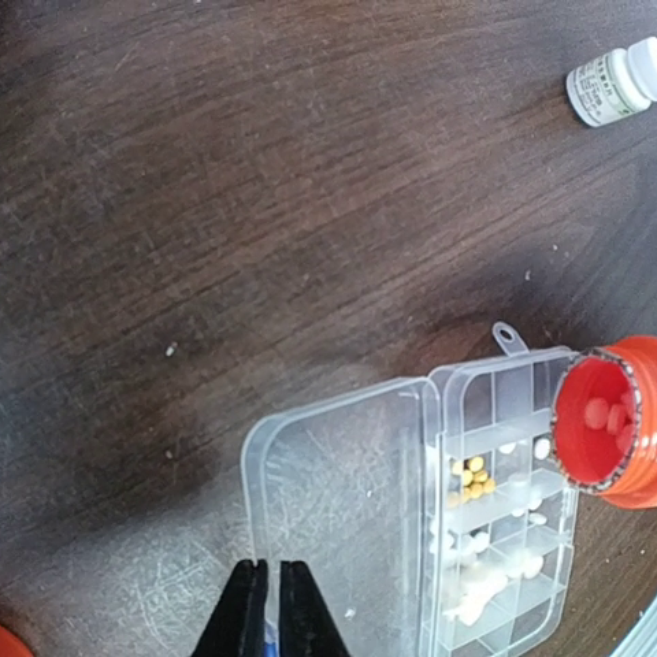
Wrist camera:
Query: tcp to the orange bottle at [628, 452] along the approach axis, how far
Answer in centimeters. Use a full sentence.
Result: The gripper's remaining advance to be level with the orange bottle at [628, 452] is 0.8 cm.
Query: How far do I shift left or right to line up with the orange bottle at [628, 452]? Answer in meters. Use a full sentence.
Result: The horizontal offset in the image from the tool tip to the orange bottle at [628, 452] is 0.089 m to the right.
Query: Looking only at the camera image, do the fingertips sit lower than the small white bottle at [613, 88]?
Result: Yes.
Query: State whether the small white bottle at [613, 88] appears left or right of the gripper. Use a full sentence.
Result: Relative to my fingers, the small white bottle at [613, 88] is on my right.
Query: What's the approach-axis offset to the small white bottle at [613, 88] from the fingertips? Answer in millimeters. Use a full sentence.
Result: Counting only the direction the gripper points, the small white bottle at [613, 88] is ahead of the jaw tips by 106 mm.
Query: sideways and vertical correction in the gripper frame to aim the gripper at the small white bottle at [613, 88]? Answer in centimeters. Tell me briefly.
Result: Shift 14.3 cm to the right and 12.8 cm up.
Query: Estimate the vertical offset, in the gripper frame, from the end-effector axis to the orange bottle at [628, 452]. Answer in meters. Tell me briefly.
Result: Shift 0.025 m up.
